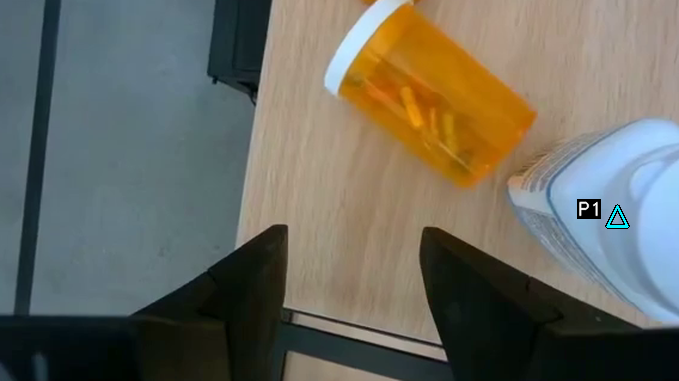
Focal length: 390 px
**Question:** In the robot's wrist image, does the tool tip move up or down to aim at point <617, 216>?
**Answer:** up

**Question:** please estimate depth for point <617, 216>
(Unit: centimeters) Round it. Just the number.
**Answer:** 9

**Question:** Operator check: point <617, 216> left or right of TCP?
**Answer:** right

